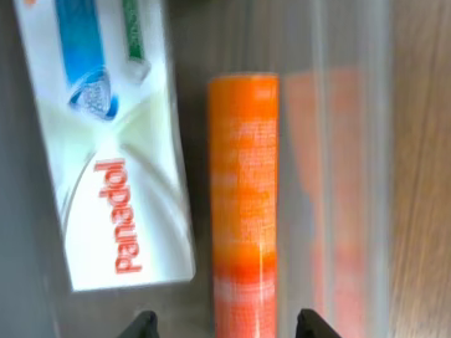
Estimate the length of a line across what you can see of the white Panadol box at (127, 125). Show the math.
Real size ~ 5.0 cm
Edge pixels: (44, 135), (176, 120)
Size in pixels = sqrt((176 - 44)**2 + (135 - 120)**2) = 133 px
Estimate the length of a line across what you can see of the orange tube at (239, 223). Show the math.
Real size ~ 2.6 cm
Edge pixels: (213, 223), (275, 223)
Size in pixels = 275 - 213 = 62 px
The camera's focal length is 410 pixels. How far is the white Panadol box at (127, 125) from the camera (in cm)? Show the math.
Distance from the camera = focal length * real size / size in pixels = 410 * 5.0 / 133 = 15.4 cm
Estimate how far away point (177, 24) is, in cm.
17.6
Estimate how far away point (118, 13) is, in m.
0.144
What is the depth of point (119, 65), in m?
0.149
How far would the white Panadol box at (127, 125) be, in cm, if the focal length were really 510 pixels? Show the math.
Distance from the camera = focal length * real size / size in pixels = 510 * 5.0 / 133 = 19.2 cm
